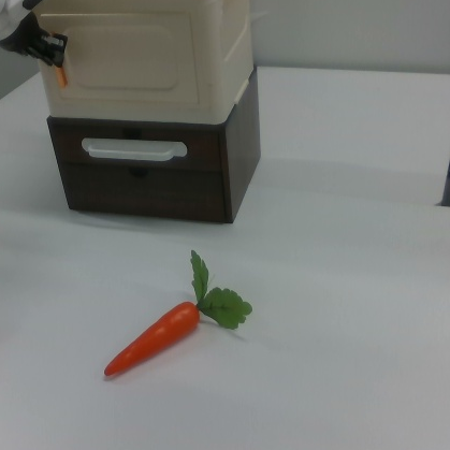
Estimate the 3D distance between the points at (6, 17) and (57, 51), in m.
0.129
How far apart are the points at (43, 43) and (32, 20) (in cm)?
4.4
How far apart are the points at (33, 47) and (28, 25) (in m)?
0.060
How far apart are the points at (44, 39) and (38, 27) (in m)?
0.025
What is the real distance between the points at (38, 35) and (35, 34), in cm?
0.6
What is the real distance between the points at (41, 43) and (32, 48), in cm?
2.0
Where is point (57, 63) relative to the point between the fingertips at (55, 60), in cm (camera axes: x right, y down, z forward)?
0.7, 1.0, -1.8
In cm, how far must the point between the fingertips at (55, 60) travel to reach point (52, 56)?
5.2
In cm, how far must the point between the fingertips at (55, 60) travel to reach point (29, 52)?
7.2
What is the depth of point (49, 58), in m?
1.089
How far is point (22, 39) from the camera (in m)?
0.984
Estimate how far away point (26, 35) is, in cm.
98.6
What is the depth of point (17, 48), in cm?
100.2
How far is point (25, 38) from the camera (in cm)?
98.7
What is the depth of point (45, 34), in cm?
102.5
